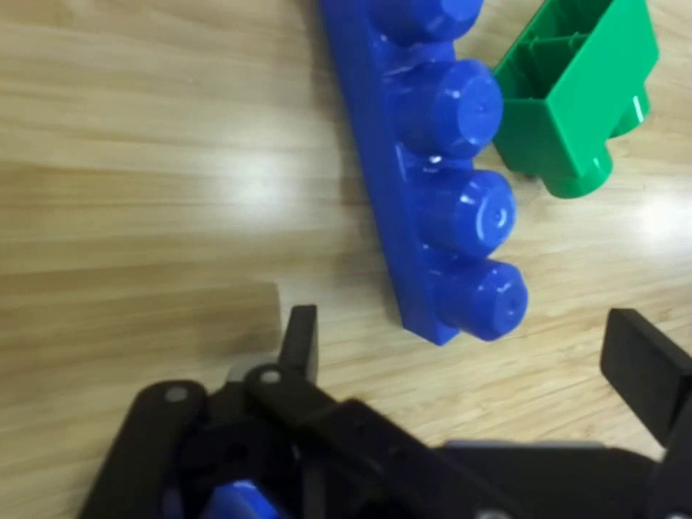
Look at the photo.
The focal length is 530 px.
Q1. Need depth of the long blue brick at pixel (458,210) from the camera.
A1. 146 mm

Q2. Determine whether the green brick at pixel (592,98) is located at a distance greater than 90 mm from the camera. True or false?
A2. true

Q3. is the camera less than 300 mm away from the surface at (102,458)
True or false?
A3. true

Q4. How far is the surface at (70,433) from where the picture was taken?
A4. 135 mm

